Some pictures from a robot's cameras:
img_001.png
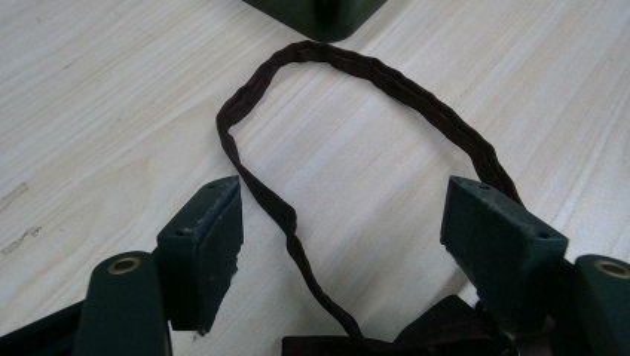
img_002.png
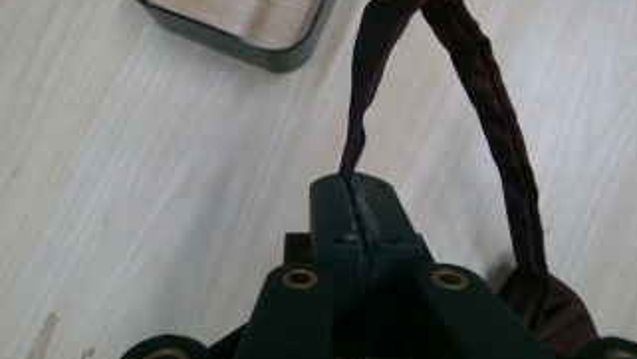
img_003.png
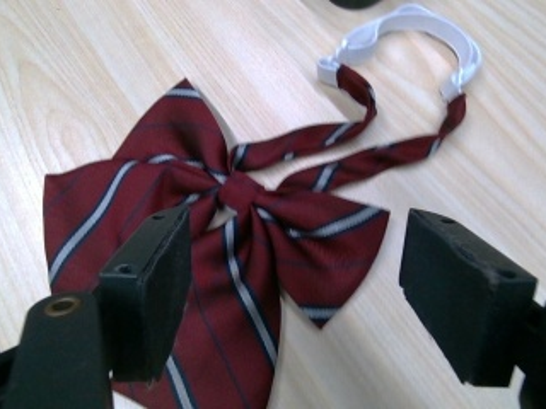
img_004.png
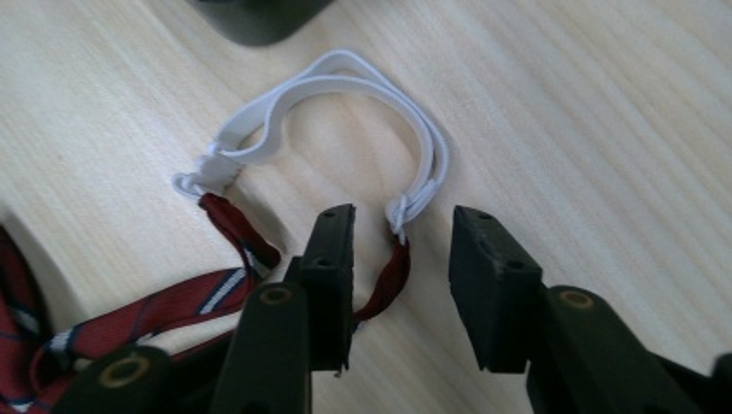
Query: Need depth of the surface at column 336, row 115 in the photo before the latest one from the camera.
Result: I'd say 7.4 inches.
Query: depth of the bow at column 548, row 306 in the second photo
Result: Its depth is about 8.2 inches.
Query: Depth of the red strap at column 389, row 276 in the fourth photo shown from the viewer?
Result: Approximately 4.7 inches.
